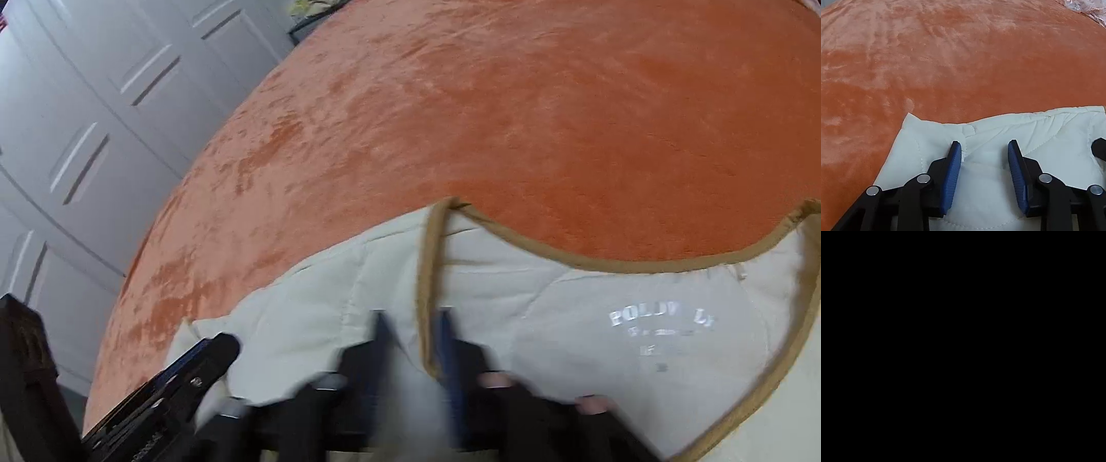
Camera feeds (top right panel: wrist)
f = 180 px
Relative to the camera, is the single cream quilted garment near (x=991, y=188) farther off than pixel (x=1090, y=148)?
Nope
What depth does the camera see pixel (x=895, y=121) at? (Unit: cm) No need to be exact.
13cm
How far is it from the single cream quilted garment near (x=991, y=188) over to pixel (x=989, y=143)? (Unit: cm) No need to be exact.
4cm
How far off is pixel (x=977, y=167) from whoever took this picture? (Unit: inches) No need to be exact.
5in
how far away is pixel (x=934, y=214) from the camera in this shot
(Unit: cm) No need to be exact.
7cm
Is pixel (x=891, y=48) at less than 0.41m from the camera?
Yep
